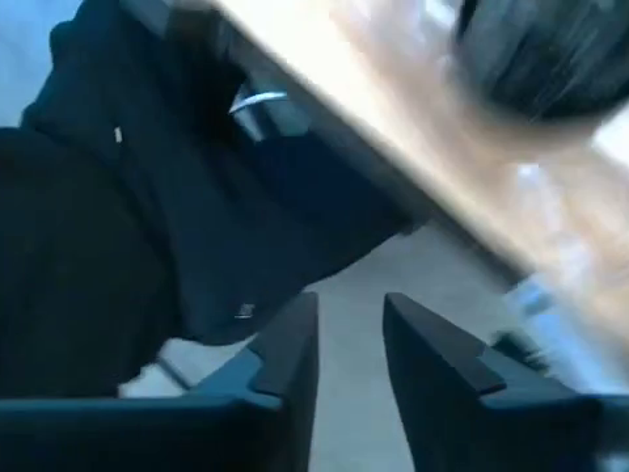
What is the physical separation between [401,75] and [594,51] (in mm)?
111

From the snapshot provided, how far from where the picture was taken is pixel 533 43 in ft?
0.81

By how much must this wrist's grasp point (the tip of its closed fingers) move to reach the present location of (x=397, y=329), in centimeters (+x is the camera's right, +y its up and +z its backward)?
(0.6, -0.2, 1.8)

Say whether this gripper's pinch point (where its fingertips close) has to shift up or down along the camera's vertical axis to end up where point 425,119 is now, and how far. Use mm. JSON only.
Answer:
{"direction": "up", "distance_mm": 97}

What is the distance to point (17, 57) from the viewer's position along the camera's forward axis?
1616mm

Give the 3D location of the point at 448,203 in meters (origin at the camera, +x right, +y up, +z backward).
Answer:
(0.095, 0.023, -0.299)

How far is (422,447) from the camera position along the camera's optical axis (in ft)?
0.26

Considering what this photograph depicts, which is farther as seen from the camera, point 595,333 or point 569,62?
point 595,333

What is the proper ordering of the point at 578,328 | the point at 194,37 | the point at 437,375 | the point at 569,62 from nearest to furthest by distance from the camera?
the point at 437,375
the point at 569,62
the point at 578,328
the point at 194,37

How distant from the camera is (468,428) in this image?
6.0 centimetres

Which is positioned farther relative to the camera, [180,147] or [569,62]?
[180,147]

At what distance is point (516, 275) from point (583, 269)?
0.134 ft

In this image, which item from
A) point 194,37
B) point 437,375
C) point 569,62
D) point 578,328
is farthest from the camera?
point 194,37

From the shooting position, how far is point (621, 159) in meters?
0.25

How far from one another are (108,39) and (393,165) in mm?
233

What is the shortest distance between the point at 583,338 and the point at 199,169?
0.966ft

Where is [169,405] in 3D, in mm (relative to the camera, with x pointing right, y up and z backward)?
(-12, -14, -35)

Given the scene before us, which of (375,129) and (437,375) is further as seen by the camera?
(375,129)

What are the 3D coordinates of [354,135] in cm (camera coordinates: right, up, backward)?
(2.9, 7.3, -30.9)

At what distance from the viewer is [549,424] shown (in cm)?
4.3

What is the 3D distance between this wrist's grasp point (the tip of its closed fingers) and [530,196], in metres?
0.22

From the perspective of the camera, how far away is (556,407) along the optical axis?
43 millimetres

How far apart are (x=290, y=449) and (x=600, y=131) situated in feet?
0.89

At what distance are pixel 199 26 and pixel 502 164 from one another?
0.774ft

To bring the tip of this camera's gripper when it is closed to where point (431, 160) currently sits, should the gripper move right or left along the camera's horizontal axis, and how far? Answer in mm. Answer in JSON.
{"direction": "right", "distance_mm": 70}

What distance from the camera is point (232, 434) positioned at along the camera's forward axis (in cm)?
3.5

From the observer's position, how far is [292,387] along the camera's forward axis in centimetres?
6.3
